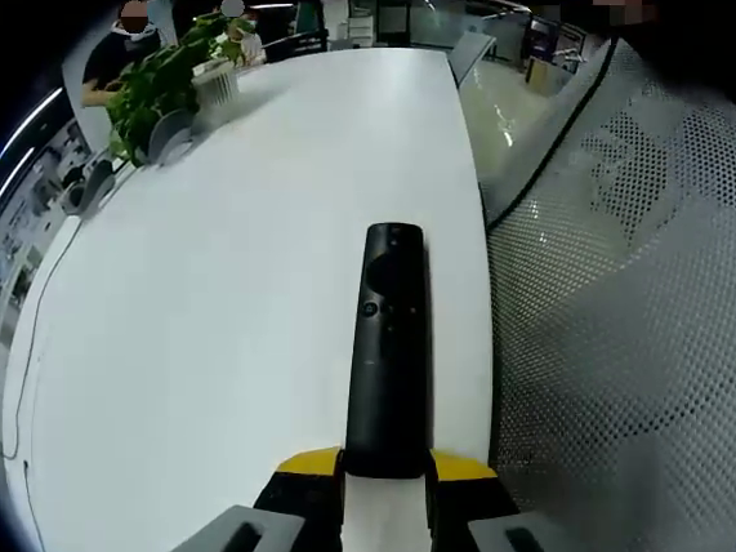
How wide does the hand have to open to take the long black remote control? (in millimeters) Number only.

34

